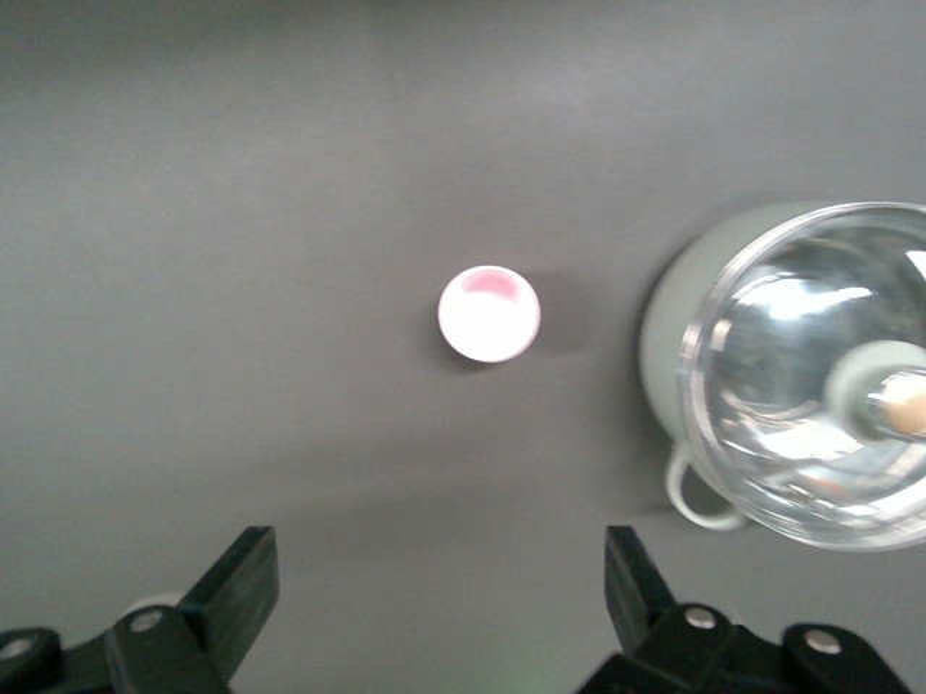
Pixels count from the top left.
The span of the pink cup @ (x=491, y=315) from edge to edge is 0.092 meters.
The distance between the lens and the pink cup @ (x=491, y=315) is 0.513 meters.
